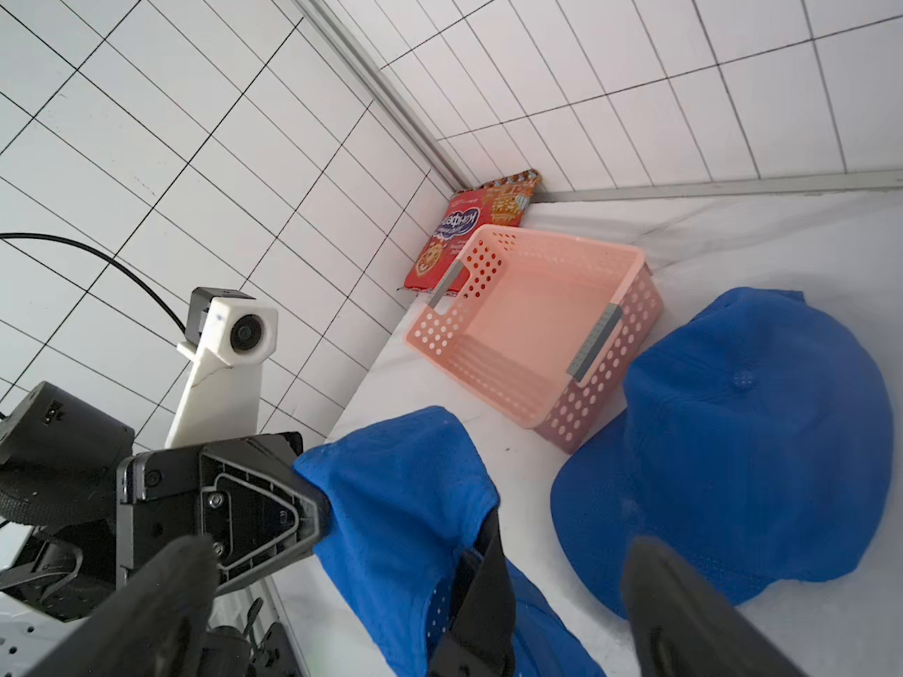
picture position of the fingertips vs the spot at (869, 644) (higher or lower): Higher.
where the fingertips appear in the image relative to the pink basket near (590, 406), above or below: Below.
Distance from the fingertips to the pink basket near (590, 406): 0.441 metres.
